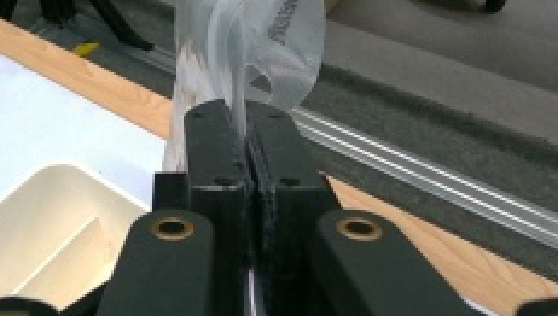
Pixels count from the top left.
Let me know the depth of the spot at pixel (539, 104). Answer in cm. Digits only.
149.6
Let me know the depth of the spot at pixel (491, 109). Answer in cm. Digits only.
147.2
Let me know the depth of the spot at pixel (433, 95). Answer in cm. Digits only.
149.7
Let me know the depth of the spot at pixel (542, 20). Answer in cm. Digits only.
175.4
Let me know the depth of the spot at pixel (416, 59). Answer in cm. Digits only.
159.7
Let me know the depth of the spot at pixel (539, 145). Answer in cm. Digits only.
139.7
